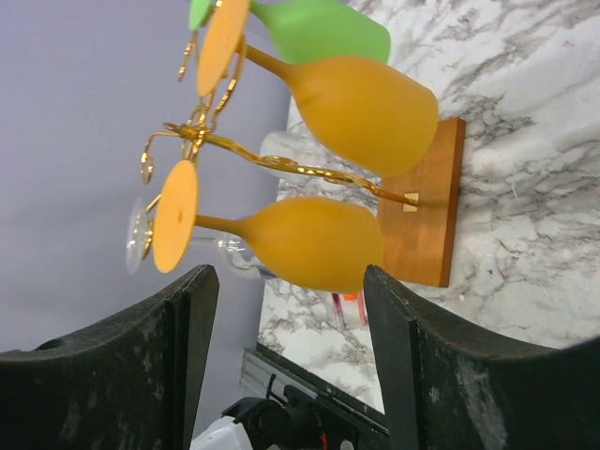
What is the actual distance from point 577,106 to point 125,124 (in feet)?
2.363

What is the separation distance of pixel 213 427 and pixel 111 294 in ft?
1.096

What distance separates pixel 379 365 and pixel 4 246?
2.338 ft

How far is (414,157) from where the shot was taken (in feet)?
0.953

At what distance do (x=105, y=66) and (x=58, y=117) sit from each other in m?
0.135

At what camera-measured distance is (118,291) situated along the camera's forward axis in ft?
2.304

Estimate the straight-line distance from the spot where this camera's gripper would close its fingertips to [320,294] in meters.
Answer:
0.520

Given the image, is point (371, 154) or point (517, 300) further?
point (517, 300)

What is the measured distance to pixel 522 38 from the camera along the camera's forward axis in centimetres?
42.0

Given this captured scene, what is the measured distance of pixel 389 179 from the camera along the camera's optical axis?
53.1 cm

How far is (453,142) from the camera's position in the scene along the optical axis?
454mm

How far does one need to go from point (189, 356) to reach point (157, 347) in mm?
27

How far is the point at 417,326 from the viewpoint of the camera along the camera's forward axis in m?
0.084

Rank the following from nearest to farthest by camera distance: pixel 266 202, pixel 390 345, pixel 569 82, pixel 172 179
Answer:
1. pixel 390 345
2. pixel 172 179
3. pixel 569 82
4. pixel 266 202

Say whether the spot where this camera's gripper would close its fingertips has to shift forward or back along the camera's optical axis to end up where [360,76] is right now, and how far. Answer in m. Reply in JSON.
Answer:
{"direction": "forward", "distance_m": 0.105}

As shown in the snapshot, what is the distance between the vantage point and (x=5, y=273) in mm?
607

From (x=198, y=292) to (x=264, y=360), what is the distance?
705 mm

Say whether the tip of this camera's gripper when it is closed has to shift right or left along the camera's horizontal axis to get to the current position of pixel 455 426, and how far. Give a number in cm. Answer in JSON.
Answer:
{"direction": "right", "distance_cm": 3.3}

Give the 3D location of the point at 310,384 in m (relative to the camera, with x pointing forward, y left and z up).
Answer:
(0.642, -0.014, -0.275)

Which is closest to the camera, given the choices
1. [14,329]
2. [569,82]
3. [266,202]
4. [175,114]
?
[569,82]

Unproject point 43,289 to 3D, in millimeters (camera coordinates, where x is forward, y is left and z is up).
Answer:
(636, 454, -108)

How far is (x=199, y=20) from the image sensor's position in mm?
289

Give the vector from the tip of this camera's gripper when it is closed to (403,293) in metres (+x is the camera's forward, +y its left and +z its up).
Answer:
(-0.041, -0.035, 0.000)

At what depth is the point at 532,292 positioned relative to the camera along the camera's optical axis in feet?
1.216

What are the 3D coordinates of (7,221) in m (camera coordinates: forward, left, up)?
(0.610, 0.496, 0.010)

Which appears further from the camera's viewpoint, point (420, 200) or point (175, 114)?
point (175, 114)

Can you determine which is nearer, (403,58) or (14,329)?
(403,58)
